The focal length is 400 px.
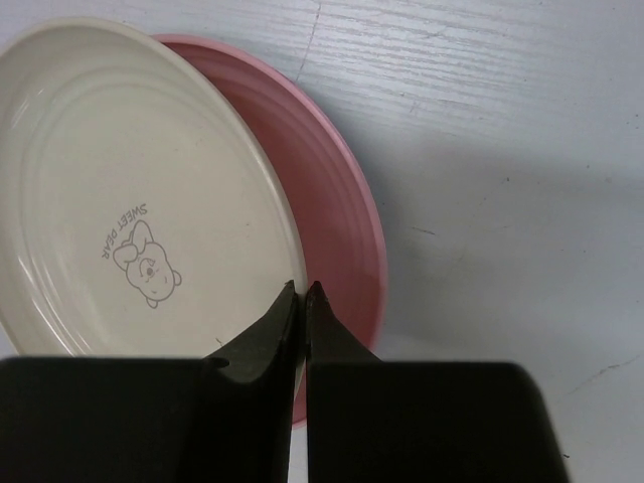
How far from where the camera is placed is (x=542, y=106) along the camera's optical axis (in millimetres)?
166

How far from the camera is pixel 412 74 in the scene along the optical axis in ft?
0.573

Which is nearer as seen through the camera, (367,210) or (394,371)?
(394,371)

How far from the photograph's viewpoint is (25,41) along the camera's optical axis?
14.9 centimetres

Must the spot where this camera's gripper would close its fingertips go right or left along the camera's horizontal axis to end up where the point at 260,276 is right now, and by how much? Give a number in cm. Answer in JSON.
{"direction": "left", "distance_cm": 1.9}

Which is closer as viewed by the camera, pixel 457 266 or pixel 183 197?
pixel 183 197

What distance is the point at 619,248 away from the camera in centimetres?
17.4

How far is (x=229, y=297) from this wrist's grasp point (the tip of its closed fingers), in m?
0.039

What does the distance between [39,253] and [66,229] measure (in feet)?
0.078

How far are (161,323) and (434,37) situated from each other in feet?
0.584

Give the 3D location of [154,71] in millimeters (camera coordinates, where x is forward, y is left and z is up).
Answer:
(147, 63, 66)

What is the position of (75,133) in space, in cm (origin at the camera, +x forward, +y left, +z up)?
(17.4, 11.0, 5.1)

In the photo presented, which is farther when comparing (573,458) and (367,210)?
(573,458)

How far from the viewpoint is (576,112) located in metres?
0.163

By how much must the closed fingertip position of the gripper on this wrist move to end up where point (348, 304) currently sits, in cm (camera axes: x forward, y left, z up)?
(4.2, -1.9, -1.1)

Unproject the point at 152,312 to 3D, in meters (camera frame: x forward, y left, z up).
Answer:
(0.185, 0.080, -0.031)

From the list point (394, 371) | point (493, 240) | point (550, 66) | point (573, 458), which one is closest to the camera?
point (394, 371)

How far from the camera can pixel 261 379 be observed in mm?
61

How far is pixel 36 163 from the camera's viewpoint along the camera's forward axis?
186mm

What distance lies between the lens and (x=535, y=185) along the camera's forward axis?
17.5cm

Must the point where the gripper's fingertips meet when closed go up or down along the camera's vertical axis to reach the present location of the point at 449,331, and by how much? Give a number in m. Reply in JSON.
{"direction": "down", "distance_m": 0.027}

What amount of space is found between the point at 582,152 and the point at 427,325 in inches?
4.22

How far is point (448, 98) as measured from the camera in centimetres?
17.4

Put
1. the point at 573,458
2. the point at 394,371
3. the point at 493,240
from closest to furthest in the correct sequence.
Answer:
the point at 394,371 < the point at 493,240 < the point at 573,458

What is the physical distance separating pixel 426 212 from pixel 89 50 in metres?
0.157

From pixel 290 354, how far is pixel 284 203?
69 millimetres
